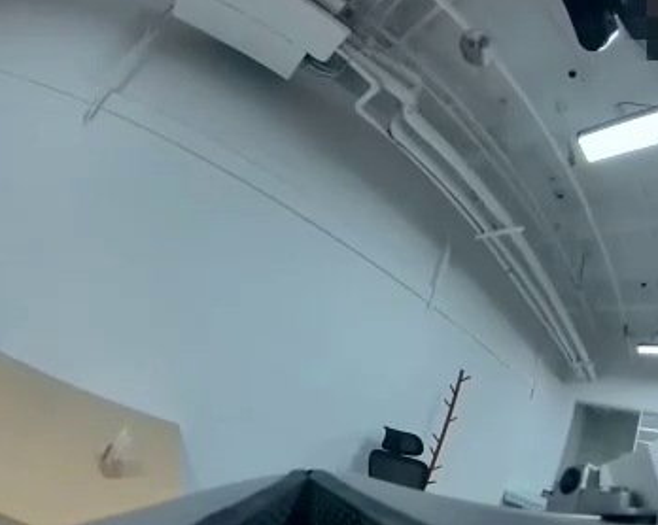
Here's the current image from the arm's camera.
Operator: Tell me the distance from the viewpoint to the point at <235, 223>. Answer in m. Tell me briefly.
Robot: Roughly 1.55 metres.
Operator: Work out how much farther the point at <358, 393> lies from the camera than the spot at <116, 452> does. Answer in m. Answer in a sentence.
Robot: The point at <358, 393> is 1.17 metres farther back.
Operator: The point at <191, 382> is how far from the camera, in m? Tell me briefly.
Robot: Approximately 1.25 metres.
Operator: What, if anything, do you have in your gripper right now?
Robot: Nothing that can be seen
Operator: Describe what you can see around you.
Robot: The view is tilted and looks up at a large, pale wall and a ceiling with white pipes and bright rectangular lights. Near the bottom are a black office chair with a headrest and a reddish-brown coat stand with pegs, with a tan surface at the lower left. Some grey and white equipment is partly visible at the lower right.
Operator: From where this photo was taken, how far away is the point at <509, 140>, in m? Tell me briefly.
Robot: Somewhere near 2.31 metres.
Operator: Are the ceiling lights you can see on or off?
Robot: The ceiling lights are on.
